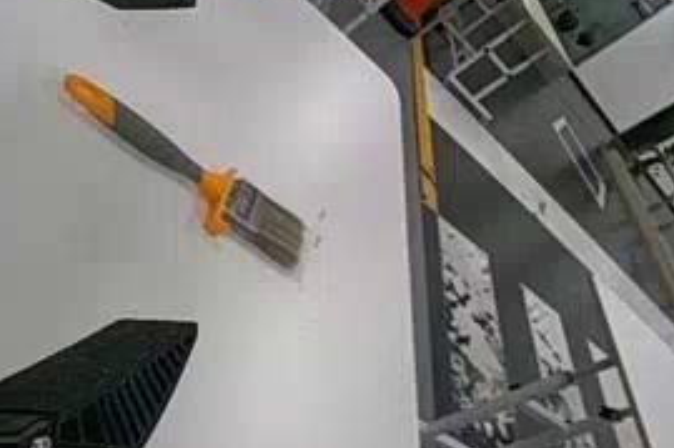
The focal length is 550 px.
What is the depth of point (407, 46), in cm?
356.2
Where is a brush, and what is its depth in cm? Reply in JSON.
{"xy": [246, 216], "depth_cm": 44.8}
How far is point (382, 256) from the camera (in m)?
0.604
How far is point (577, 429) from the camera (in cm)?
153.5
